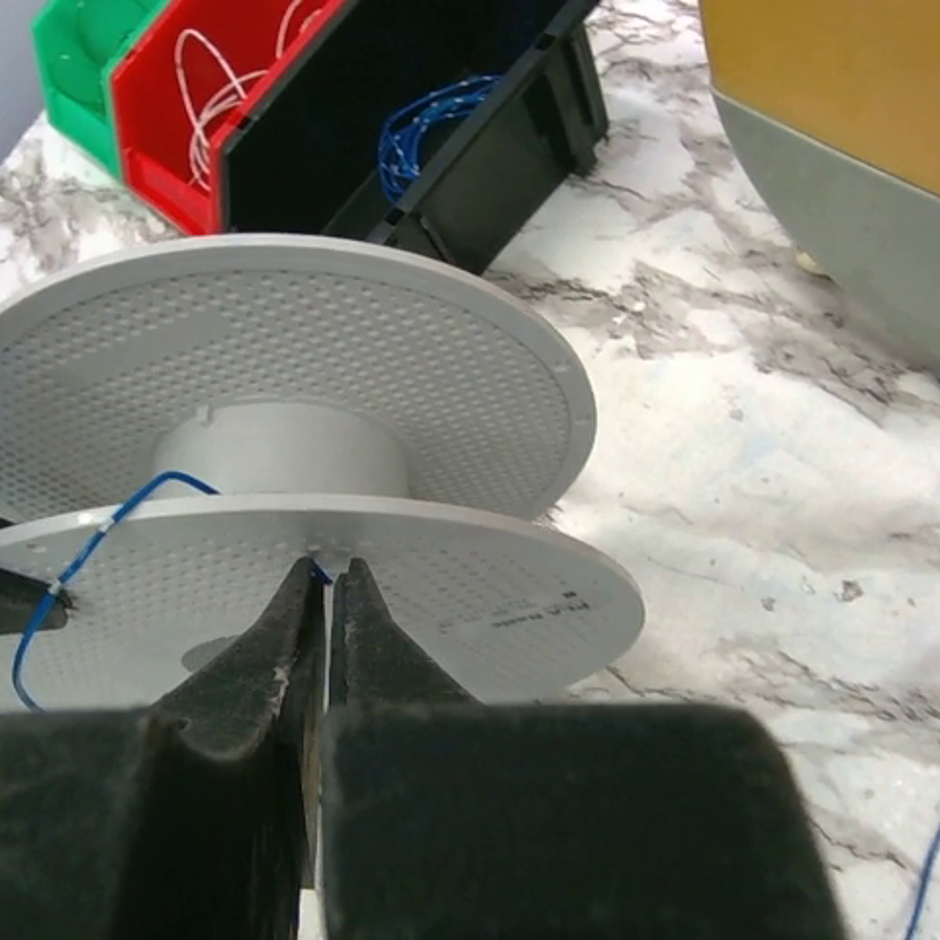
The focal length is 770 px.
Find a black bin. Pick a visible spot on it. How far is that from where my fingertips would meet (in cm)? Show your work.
Where the fingertips would meet: at (342, 576), depth ≈ 14.9 cm
Black bin: at (298, 161), depth ≈ 38.6 cm
Ahead = object depth − fingertip depth = 38.6 − 14.9 = 23.7 cm
Right of the fingertips ≈ -3.1 cm
Down from the fingertips ≈ -17.8 cm
Total distance = √(ahead² + right² + down²) = √(23.7² + (-3.1)² + (-17.8)²) = 29.8 cm
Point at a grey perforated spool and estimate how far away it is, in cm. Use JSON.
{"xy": [63, 392], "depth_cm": 18.7}
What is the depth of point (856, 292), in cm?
25.6
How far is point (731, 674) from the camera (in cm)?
26.6
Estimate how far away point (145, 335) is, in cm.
17.5
